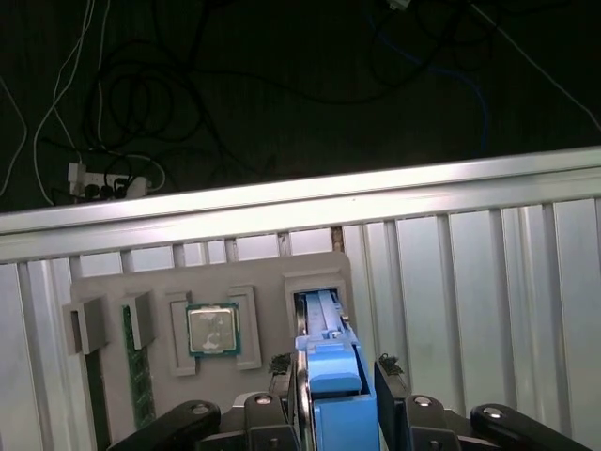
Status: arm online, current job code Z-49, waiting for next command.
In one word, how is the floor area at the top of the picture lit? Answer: Dimly
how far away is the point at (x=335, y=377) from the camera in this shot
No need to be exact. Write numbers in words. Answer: Thirteen centimetres.
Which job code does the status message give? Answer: Job code Z-49
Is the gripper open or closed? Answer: It is partly open, with its fingers on either side of a blue part.
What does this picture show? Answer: A robot gripper is at a blue part in a grey holder that also carries a processor chip and green circuit boards, on a ribbed metal surface with cables on the dark floor beyond.
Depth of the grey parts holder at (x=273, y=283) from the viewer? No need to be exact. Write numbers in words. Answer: Twenty-seven centimetres.
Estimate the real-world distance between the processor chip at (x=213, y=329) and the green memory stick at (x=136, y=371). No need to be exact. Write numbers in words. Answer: Six centimetres.
